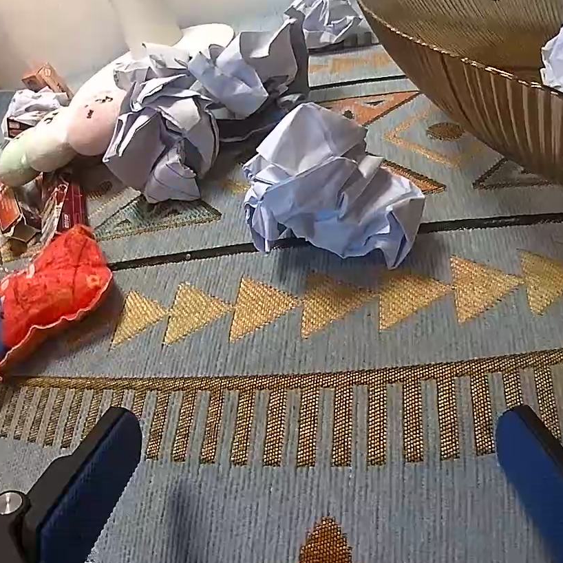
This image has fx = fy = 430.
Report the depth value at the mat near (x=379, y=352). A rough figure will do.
14 cm
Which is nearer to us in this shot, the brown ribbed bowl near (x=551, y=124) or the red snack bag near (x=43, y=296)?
The brown ribbed bowl
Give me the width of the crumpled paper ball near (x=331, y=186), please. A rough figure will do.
6 cm
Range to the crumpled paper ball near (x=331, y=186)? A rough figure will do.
13 cm
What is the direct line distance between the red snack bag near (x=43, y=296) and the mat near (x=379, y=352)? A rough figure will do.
14 cm
